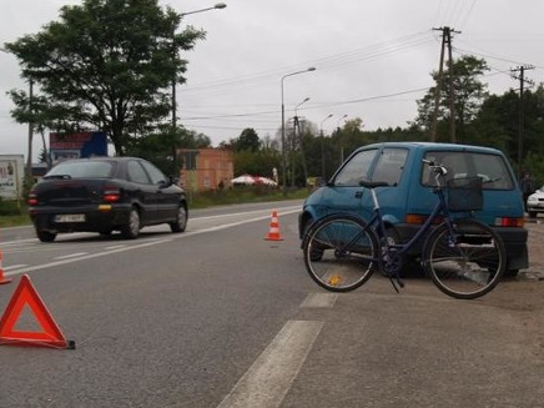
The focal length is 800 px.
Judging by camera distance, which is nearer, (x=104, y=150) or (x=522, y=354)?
(x=522, y=354)

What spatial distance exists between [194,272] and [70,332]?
3878mm

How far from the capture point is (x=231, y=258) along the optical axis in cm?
1206

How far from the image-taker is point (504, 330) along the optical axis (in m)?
6.62

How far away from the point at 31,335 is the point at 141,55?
29973 mm

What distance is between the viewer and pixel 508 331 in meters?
6.57

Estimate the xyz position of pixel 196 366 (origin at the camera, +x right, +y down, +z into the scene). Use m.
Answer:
(-0.49, 1.05, 5.28)

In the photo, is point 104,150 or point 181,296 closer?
point 181,296

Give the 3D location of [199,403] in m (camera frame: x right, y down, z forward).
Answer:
(-0.40, 1.09, 4.45)

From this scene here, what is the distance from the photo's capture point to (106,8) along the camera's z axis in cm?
3450

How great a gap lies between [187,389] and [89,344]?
4.80 feet

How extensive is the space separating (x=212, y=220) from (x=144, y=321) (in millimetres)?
18571

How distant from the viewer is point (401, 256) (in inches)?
320

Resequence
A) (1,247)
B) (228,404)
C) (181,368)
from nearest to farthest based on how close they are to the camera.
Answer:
(228,404) → (181,368) → (1,247)

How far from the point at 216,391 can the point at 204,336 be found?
5.05ft

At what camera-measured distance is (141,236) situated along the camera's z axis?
16.8 meters

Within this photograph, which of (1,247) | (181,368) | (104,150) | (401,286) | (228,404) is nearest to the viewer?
(228,404)

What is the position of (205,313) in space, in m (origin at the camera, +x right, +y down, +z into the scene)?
(-0.59, 0.98, 7.20)

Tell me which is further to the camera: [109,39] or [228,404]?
[109,39]

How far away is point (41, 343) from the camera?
5.86m

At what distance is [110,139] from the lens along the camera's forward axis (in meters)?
35.0

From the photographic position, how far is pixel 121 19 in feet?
113

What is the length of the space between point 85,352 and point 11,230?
18033 millimetres
